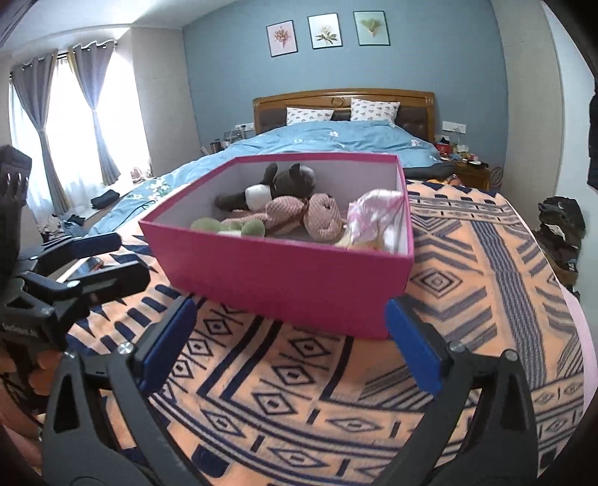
Tell me which of the spot at pixel column 125, row 230 and the patterned blanket located at column 467, row 284 sits nearer to the lens. Format: JSON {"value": "patterned blanket located at column 467, row 284"}
From this vantage point, how far off is the spot at pixel column 200, row 339 in mm? Format: JSON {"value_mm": 214}
Does the spot at pixel column 347, row 173 appear closer to the camera than the spot at pixel column 467, row 178 in this picture? Format: JSON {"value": true}
For the log: distance between the spot at pixel column 243, row 82 and the spot at pixel column 467, row 178 in mm? Format: JSON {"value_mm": 2384}
From the camera's point of view, which is nearer: the spot at pixel column 243, row 82 or the spot at pixel column 271, row 152? Format: JSON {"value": "spot at pixel column 271, row 152"}
How far does the camera sit from the spot at pixel column 474, row 182 in mm? Format: JSON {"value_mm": 1392}
How far off is the patterned blanket located at column 467, row 284 from the spot at pixel column 200, row 339 in mm? Format: JSON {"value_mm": 315}
